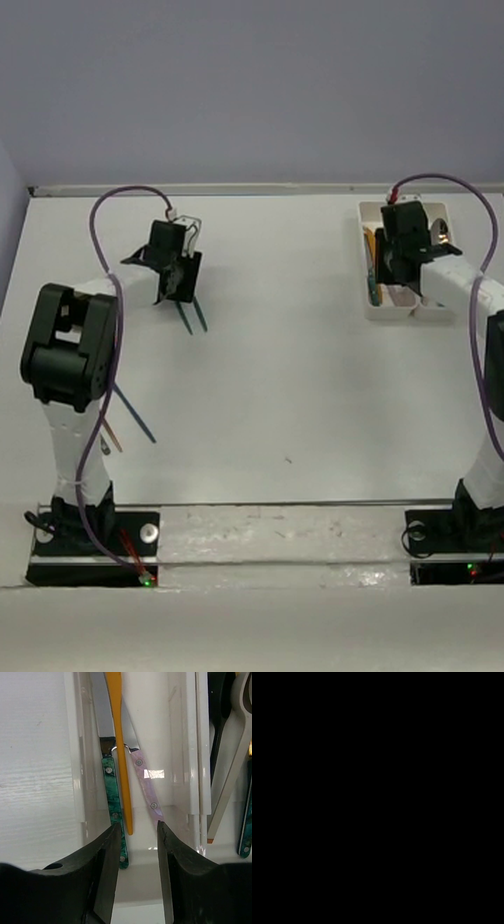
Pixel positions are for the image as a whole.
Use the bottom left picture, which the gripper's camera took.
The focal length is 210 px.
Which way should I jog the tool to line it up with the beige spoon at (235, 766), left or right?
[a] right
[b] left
[a] right
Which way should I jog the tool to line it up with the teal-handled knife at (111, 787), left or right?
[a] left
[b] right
[a] left
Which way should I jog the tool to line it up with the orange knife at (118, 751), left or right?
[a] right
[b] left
[b] left
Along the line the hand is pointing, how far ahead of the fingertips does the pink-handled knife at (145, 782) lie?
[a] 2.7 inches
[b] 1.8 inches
[a] 2.7 inches
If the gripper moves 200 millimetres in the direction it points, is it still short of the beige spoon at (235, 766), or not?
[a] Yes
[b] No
[b] No
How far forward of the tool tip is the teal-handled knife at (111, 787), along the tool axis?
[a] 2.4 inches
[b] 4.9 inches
[a] 2.4 inches
